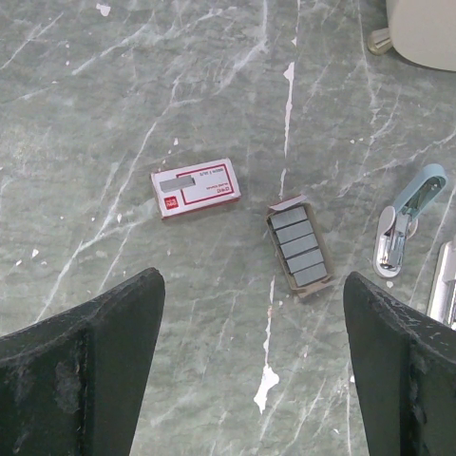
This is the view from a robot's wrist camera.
Question: How far forward until the jaws are level with the red-and-white box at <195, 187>? Answer in a sentence.
Answer: Moving straight along its axis, the tool tip reaches the level of the red-and-white box after 16.2 cm.

Question: How far ahead of the fingertips is the stapler at <399, 214>, measured along the gripper's pointing direction? Answer in a sentence.
Answer: The forward distance from the fingertips along the tool axis to the stapler at <399, 214> is 17.5 cm.

Question: Operator check: the red-and-white box left or right of TCP? Answer in a sentence.
Answer: Measured against the claw, the red-and-white box lies left.

